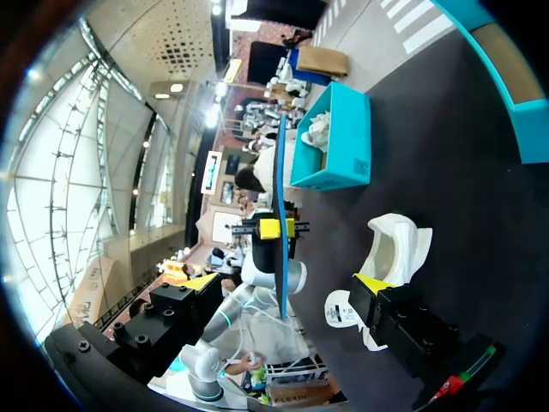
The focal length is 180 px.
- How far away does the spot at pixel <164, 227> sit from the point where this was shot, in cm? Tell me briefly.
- 579.6 cm, roughly.
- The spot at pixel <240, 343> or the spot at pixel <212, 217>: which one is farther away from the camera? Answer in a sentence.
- The spot at pixel <212, 217> is the more distant one.
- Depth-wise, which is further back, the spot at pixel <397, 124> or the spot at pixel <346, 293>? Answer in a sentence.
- The spot at pixel <397, 124> is further away.
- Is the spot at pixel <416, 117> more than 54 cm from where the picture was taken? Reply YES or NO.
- NO
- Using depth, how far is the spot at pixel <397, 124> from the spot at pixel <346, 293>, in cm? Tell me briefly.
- ~40.6 cm
